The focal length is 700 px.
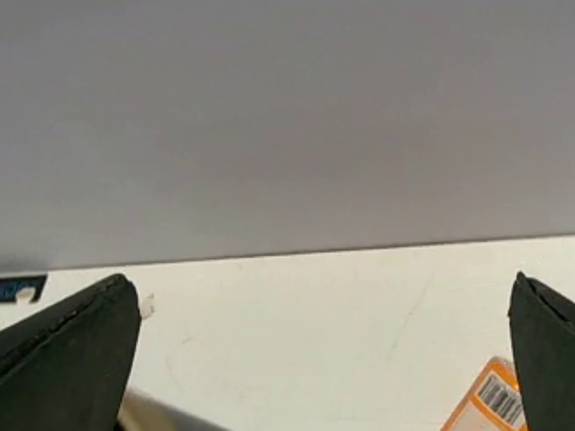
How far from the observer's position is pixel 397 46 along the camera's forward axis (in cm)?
38.6

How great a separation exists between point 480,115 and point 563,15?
0.093 m

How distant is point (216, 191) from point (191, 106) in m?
0.109

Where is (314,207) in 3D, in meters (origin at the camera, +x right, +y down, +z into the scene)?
(0.022, -0.006, 0.561)

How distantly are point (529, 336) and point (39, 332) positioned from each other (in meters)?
0.088

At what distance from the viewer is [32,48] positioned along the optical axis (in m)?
0.456

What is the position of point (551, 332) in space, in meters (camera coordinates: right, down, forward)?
(0.045, 0.020, 0.115)

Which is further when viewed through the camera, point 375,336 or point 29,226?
point 29,226

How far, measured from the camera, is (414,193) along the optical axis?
1.682 ft

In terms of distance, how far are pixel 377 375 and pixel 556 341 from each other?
44.0cm

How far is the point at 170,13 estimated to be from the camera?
0.402 metres

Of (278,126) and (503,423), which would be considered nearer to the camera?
(503,423)

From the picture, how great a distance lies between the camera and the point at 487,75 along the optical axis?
39.0cm

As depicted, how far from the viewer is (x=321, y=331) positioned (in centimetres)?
58.5

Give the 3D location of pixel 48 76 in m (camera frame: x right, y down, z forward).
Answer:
(-0.159, -0.093, 0.479)

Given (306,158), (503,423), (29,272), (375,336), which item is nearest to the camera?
(503,423)

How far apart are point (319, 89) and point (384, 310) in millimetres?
214

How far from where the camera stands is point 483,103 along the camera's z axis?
16.18 inches

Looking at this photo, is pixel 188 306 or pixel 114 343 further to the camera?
pixel 188 306

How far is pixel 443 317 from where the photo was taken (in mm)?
537

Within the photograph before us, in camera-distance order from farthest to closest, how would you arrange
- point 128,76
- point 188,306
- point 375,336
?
point 188,306
point 375,336
point 128,76

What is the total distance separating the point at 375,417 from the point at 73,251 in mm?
375

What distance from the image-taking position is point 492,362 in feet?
1.418
